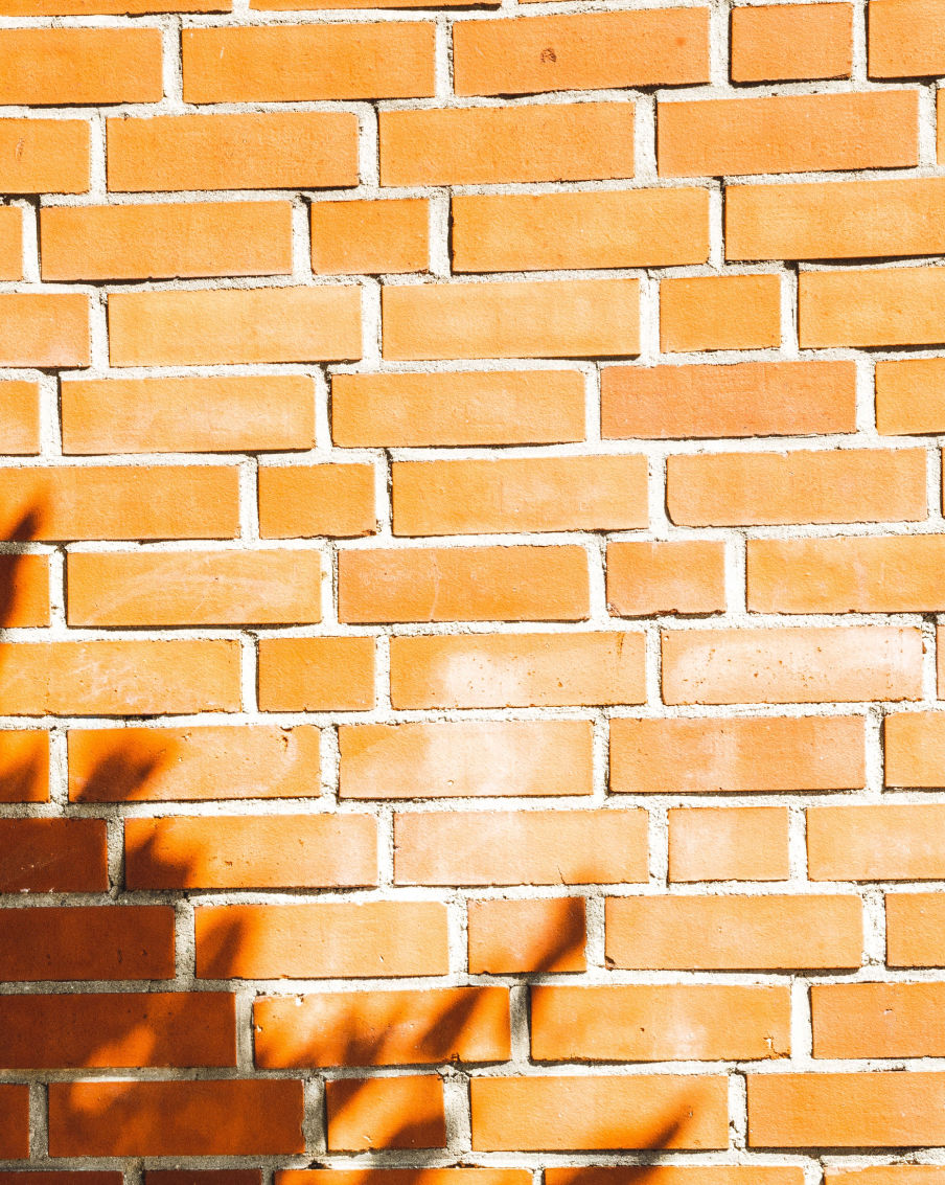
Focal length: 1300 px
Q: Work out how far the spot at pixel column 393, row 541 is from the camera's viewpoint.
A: Approx. 1.21 metres.
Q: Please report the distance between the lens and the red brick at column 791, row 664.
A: Approx. 1.20 metres.
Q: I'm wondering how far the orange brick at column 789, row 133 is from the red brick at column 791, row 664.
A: Approx. 0.49 metres.
